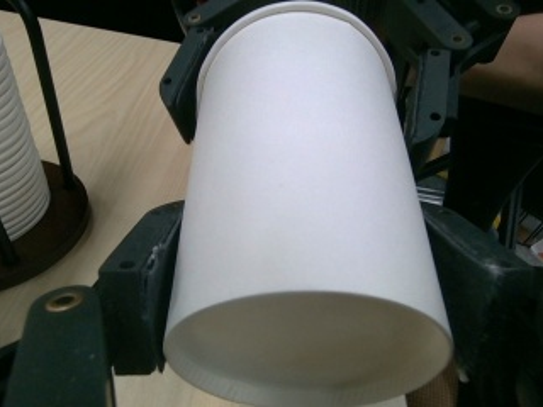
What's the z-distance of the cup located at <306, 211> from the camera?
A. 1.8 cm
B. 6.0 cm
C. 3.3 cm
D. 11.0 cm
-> B.
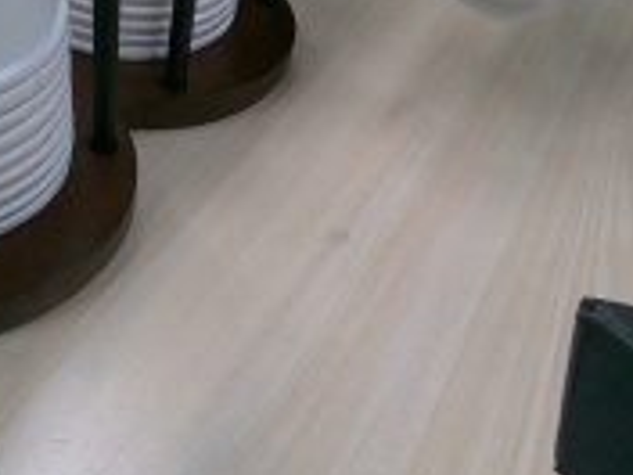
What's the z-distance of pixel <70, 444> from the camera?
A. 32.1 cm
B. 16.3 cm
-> B.
